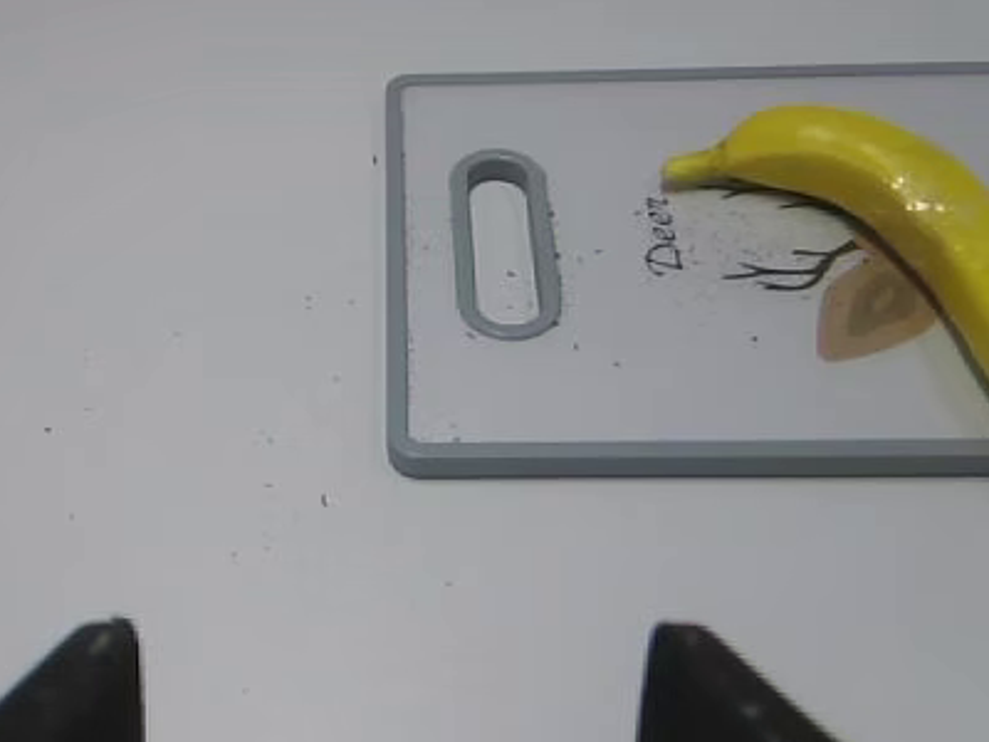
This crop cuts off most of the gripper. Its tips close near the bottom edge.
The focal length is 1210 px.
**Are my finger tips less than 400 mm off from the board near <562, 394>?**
yes

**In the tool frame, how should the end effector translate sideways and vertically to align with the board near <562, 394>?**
65 mm right; 80 mm down

